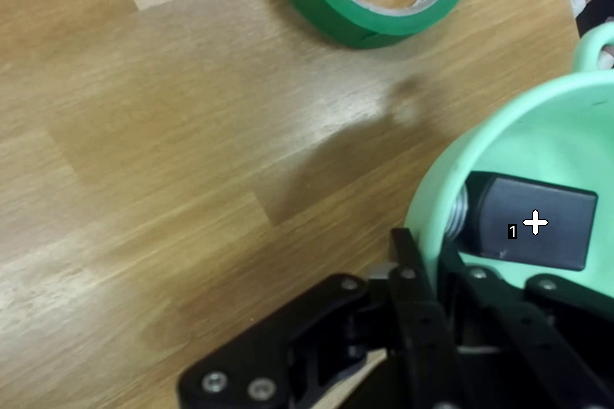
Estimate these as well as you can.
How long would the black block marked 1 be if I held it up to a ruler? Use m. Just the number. 0.054
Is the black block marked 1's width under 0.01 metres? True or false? False
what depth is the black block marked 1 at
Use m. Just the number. 0.167
